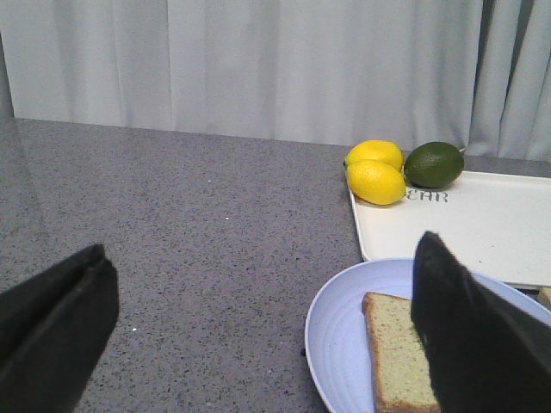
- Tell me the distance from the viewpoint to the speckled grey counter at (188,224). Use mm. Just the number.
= 504
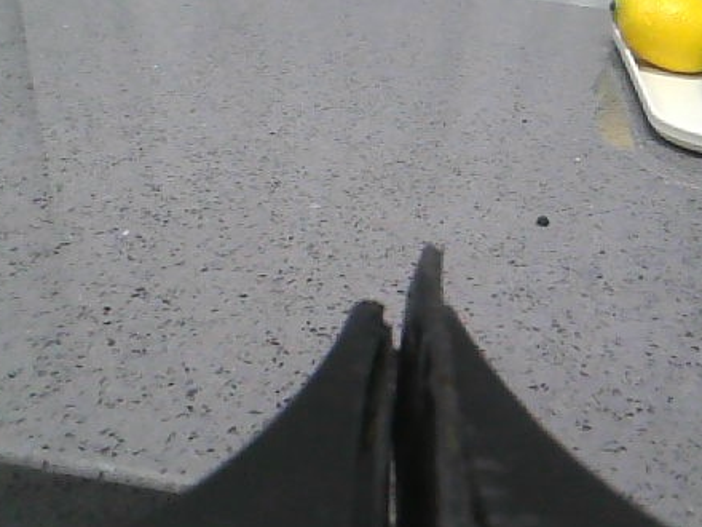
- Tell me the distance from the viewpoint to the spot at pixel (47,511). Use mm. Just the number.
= 208
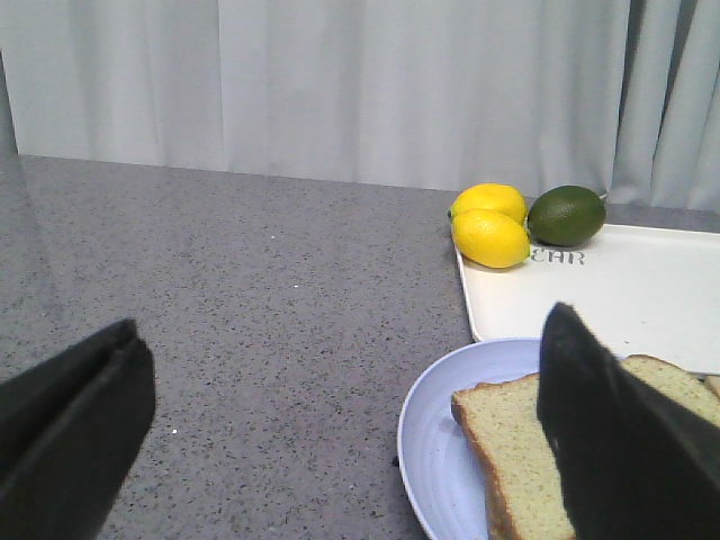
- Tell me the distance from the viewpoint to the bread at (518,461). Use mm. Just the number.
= 325
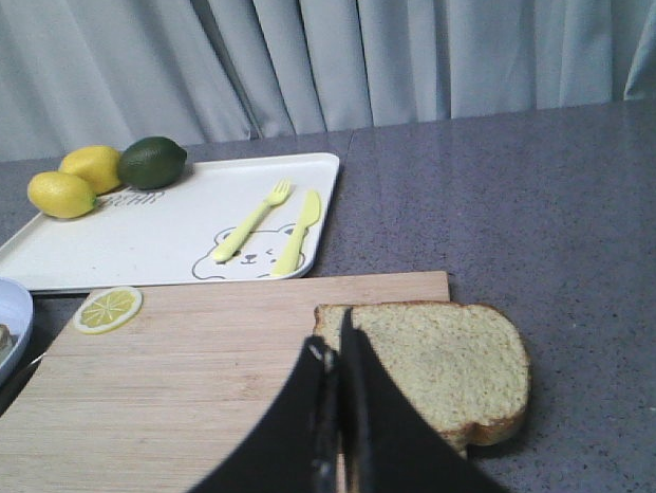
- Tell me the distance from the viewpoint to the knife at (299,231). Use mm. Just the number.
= 545
